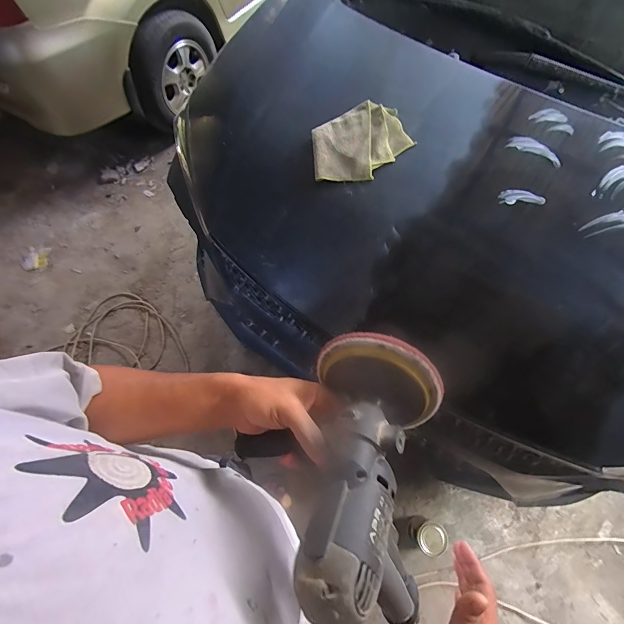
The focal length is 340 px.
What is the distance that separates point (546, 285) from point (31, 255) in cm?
214.2

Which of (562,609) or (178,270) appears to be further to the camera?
(178,270)

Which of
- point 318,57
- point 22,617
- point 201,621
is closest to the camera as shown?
point 22,617

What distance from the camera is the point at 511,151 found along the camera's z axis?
69.6 cm

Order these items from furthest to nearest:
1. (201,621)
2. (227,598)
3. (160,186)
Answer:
(160,186), (227,598), (201,621)

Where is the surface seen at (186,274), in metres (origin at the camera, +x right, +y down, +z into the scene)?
(-0.626, -0.187, 1.692)

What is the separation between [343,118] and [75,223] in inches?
66.02

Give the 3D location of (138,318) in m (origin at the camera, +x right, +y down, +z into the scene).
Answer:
(-0.806, 0.030, 1.578)

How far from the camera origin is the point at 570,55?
0.771 metres

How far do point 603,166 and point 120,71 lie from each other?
1786 millimetres

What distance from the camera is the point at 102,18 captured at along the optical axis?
136.1cm

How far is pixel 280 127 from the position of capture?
2.606 ft

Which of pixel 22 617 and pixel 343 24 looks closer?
pixel 22 617

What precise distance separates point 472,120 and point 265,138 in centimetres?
45.7

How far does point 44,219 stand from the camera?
1.736 meters

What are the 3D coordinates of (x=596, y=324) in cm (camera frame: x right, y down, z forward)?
(52.3, 2.3, 62.4)

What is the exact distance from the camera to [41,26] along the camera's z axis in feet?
4.070

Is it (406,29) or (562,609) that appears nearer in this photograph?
(406,29)

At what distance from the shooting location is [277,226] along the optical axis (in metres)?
0.768

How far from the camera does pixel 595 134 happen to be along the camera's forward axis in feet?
2.273

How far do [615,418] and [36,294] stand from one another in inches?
83.11

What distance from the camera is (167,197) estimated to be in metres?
1.846

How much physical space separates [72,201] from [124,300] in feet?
2.455
